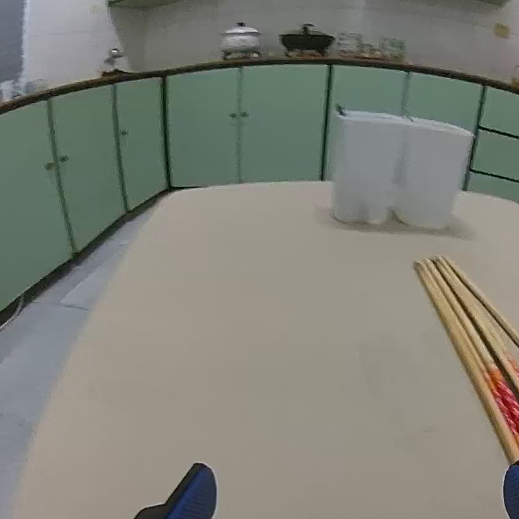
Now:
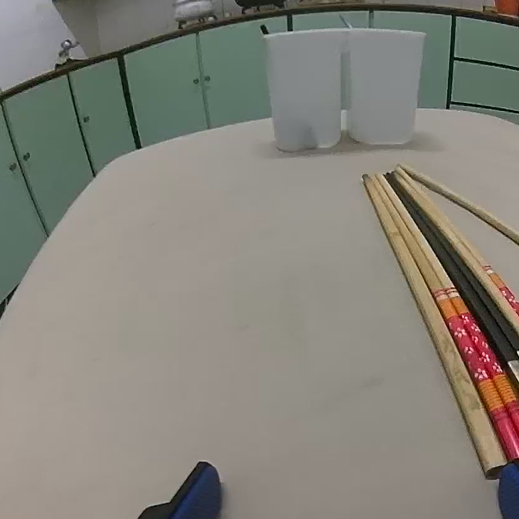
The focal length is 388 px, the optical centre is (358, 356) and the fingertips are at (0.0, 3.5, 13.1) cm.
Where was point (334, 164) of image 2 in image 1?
[386, 244]
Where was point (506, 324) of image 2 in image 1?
out of view
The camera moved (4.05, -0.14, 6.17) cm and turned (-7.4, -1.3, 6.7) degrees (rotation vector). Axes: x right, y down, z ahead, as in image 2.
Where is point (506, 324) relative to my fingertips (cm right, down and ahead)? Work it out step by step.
Match in image 1: out of view, so can't triangulate
Depth ≈ 16.4 cm
Right of the camera ≈ 6.6 cm
Down from the camera ≈ -1.5 cm
From the fingertips = (right, down, depth) - fingertips = (6.6, -1.5, 16.4) - (0.0, 3.5, 13.1) = (6.6, -5.0, 3.3) cm
Between the fingers? no
